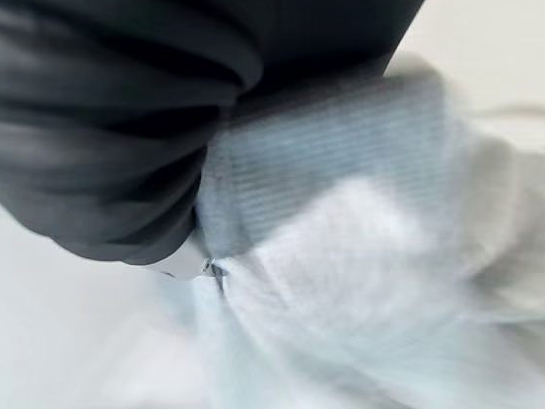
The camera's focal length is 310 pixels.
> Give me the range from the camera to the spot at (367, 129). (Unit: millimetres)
about 97 millimeters
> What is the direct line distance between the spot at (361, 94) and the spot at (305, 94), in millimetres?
about 16 millimeters
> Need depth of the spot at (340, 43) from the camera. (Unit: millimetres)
about 72 millimeters
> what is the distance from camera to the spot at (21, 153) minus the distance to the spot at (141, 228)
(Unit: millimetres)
about -23 millimeters
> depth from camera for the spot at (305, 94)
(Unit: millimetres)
about 85 millimeters
